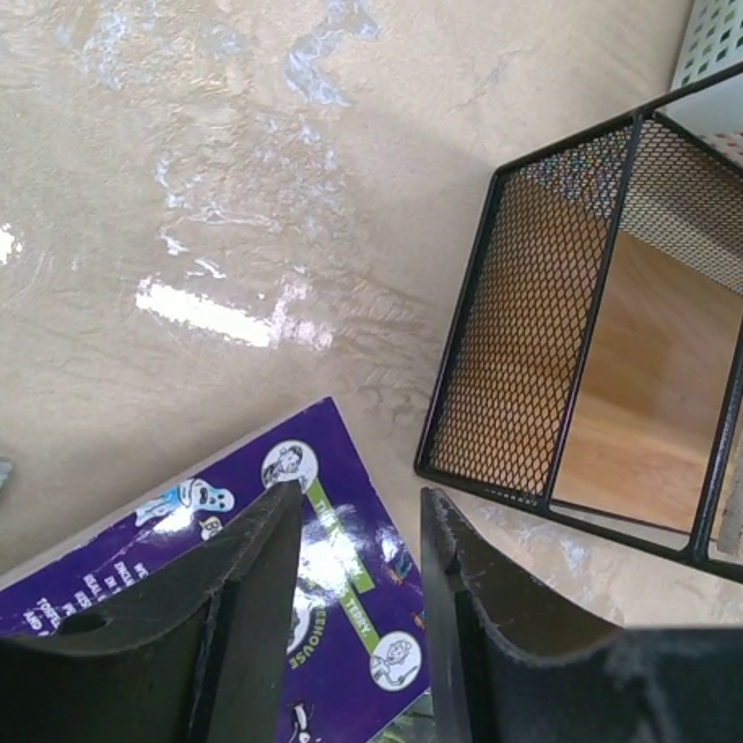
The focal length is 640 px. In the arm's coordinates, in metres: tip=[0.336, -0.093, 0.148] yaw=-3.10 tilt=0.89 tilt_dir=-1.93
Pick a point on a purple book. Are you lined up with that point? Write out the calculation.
Purple book: at (356, 662)
Going straight down, the gripper lands at: (253, 449)
Error right in the picture ≈ 0.039 m
Error up in the picture ≈ -0.087 m
Picture right, in the arm's axes = (cos(yaw), sin(yaw)) = (cos(-3.10), sin(-3.10)) = (-0.999, -0.042)
Picture up, in the arm's axes = (-sin(yaw), cos(yaw)) = (0.042, -0.999)
Move = error right × picture right + error up × picture up = 0.039 × (-0.999, -0.042) + (-0.087) × (0.042, -0.999) = (-0.043, 0.085) m
Target = tip + move = (0.336, -0.093) + (-0.043, 0.085) = (0.293, -0.008) m
Length of the move = √((-0.043)² + 0.085²) = 0.095 m
Lined up (within 0.02 m)? 0.095 ≥ 0.02, so no
